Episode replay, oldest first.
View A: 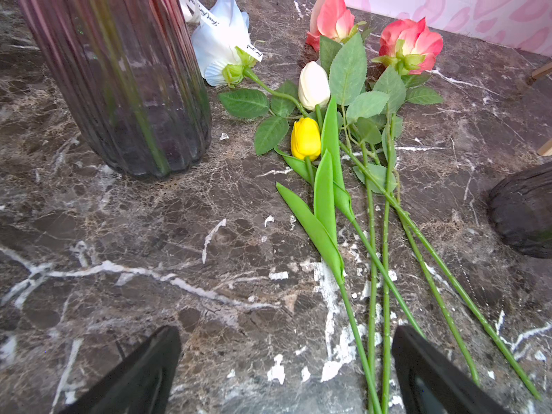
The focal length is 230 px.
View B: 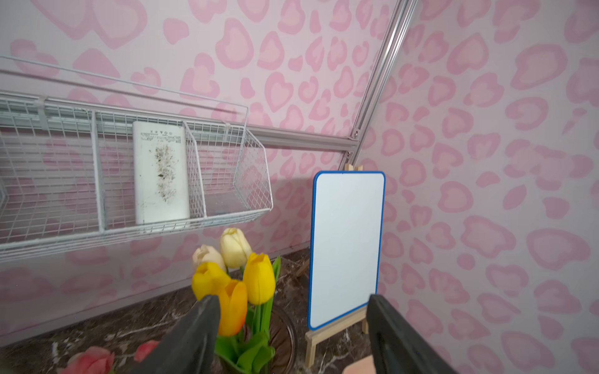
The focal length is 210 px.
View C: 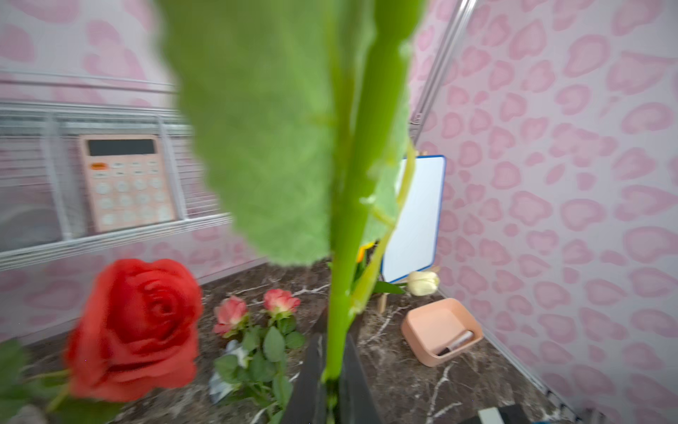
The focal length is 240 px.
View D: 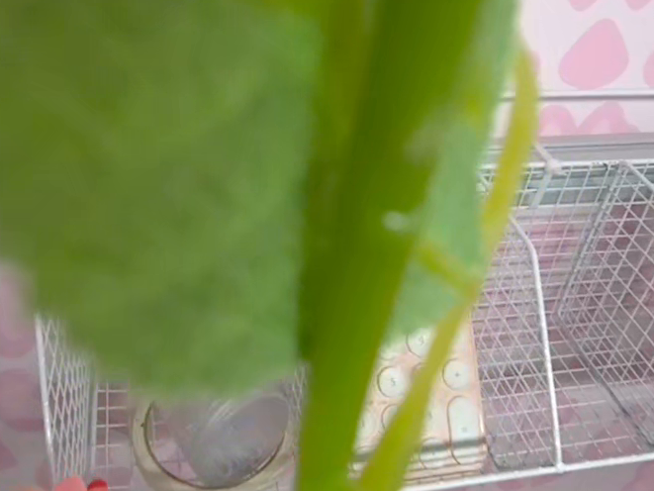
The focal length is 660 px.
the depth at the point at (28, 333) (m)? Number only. 0.427
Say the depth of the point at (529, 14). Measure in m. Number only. 0.400
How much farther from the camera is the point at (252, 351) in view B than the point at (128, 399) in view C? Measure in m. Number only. 0.086
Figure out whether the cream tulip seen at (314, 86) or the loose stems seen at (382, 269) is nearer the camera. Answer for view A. loose stems
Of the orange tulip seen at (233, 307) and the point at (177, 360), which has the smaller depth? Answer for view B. point at (177, 360)
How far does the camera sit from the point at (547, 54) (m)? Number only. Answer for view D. 0.417
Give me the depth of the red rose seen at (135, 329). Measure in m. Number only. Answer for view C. 0.133
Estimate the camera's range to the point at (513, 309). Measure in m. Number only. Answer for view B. 0.435
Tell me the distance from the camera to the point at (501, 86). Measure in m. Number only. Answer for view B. 0.429
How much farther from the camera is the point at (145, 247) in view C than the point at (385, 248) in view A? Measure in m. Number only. 0.241
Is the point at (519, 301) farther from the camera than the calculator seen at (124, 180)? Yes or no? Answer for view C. Yes
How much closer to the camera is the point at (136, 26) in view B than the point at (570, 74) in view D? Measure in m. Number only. 0.136
